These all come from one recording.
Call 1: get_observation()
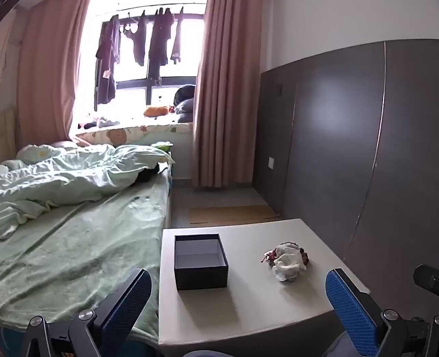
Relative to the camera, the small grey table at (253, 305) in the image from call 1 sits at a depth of 12.7 in.
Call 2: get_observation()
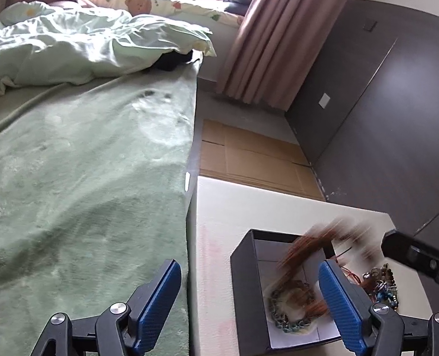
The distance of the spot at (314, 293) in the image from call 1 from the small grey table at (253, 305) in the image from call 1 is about 5.1 in.
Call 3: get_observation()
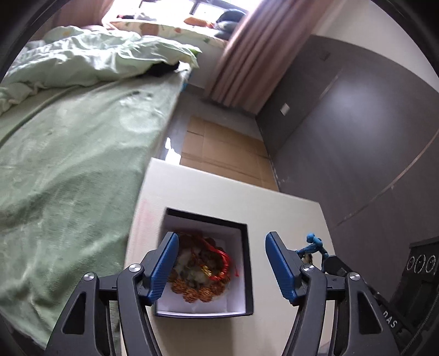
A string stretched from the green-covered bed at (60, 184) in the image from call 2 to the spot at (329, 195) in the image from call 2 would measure 46.0 in.
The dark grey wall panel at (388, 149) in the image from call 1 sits 23.1 in from the camera.
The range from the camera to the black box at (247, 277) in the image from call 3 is 6.8 in.
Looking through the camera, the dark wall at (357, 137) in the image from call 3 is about 23.4 in away.
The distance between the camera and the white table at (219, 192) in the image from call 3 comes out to 11.7 in.
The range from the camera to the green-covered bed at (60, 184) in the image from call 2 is 9.4 in.
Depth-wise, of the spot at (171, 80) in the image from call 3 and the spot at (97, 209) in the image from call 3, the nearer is the spot at (97, 209) in the image from call 3.
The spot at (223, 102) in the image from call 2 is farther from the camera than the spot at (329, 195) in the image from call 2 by 20.1 in.
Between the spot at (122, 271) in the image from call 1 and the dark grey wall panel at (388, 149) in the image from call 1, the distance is 36.4 in.
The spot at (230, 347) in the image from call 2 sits 6.6 in from the camera.
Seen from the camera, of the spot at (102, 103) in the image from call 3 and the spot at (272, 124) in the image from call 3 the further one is the spot at (272, 124) in the image from call 3.
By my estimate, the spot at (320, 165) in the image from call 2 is 48.4 in from the camera.
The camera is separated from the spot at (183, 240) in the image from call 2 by 9.9 in.
